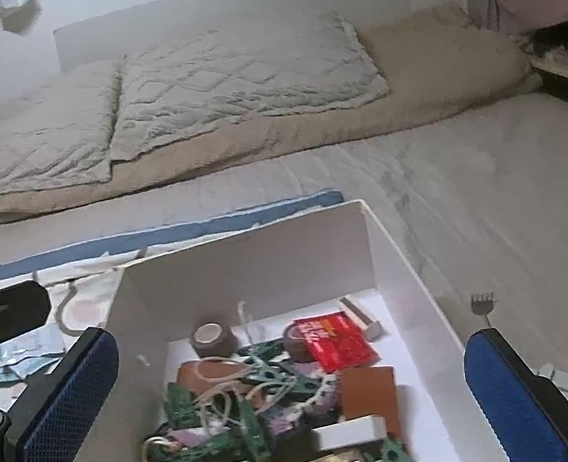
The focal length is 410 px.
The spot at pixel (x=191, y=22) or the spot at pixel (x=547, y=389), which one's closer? spot at pixel (x=547, y=389)
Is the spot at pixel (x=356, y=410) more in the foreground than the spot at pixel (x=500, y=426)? No.
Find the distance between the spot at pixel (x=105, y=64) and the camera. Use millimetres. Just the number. 1026
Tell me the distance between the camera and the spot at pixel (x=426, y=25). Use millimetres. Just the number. 1125
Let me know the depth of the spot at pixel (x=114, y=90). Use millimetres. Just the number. 977
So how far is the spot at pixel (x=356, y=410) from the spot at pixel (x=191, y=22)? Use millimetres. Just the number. 1151
